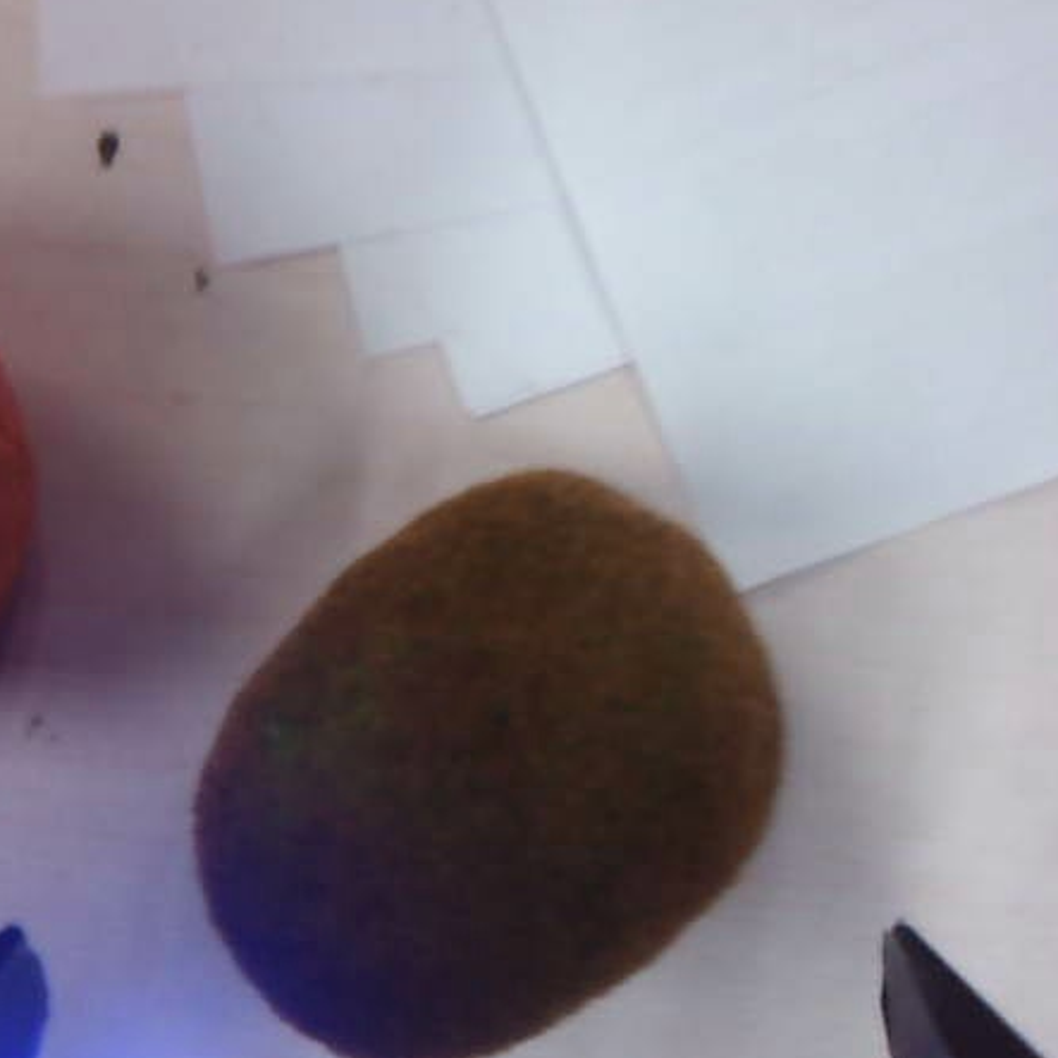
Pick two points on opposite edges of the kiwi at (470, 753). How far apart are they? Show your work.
Actual span ≈ 5.1 cm
Edges: (343, 574), (626, 974)
Span in the image = sqrt((626 - 343)^2 + (974 - 574)^2) = 490 px
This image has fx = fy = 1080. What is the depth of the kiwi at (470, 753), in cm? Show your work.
Distance = focal length * actual span / span in the image = 1080 * 5.1 / 490 = 11.2 cm
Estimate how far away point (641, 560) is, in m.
0.114
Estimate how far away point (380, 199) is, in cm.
15.6
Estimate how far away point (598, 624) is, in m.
0.109
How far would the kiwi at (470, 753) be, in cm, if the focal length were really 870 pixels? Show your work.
Distance = focal length * actual span / span in the image = 870 * 5.1 / 490 = 9.1 cm
